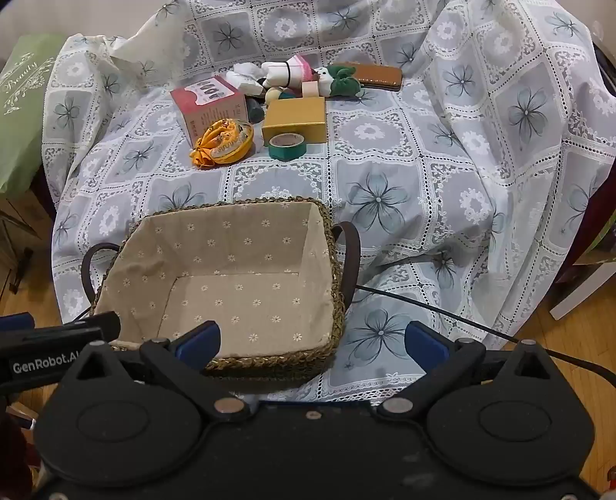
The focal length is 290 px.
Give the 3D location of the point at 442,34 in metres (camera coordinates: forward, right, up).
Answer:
(0.383, 0.243, 0.414)

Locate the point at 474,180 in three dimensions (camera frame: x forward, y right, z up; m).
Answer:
(0.316, 0.204, 0.094)

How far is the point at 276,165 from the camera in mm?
340

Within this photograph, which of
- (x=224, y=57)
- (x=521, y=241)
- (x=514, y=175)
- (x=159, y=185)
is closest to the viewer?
(x=521, y=241)

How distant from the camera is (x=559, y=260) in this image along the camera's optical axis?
0.256 m

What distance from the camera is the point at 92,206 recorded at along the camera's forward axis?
350mm

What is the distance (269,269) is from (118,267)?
0.186 m

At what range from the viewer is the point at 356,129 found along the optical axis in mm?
385

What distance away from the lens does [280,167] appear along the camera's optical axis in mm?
337

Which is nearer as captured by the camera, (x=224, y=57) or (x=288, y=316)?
(x=288, y=316)

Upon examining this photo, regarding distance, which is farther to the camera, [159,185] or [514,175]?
[159,185]

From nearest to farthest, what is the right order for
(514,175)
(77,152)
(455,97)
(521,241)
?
(521,241), (514,175), (455,97), (77,152)

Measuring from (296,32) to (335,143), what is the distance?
0.327m

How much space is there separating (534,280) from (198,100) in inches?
21.21

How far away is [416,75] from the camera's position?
18.15 inches

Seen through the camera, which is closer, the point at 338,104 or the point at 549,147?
the point at 549,147

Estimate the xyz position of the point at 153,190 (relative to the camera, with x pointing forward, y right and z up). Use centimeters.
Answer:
(34.2, -21.5, 8.8)

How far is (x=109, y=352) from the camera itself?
7.2 cm

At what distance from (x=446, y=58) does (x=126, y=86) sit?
708 mm

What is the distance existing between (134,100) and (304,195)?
571mm

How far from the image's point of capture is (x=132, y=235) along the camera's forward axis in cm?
29.5

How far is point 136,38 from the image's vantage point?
40.4 cm

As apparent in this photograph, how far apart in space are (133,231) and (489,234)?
44.8 centimetres
